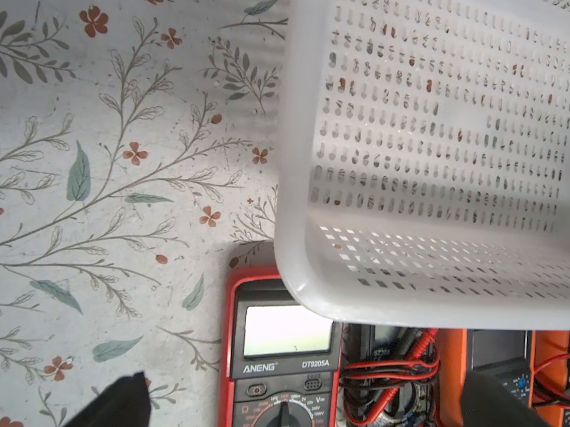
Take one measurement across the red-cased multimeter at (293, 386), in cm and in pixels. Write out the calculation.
Real size ≈ 8.5 cm
Edge pixels: (220, 383), (338, 389)
Apparent size = sqrt((338 - 220)^2 + (389 - 383)^2) = 118 px
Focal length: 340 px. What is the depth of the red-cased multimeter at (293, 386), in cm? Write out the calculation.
Distance = focal length * real size / apparent size = 340 * 8.5 / 118 = 24.5 cm
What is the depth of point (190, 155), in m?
0.233
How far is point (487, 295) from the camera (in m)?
0.196
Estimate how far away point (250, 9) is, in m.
0.236
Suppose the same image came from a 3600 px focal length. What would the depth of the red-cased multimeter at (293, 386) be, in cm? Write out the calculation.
Distance = focal length * real size / apparent size = 3600 * 8.5 / 118 = 259.3 cm
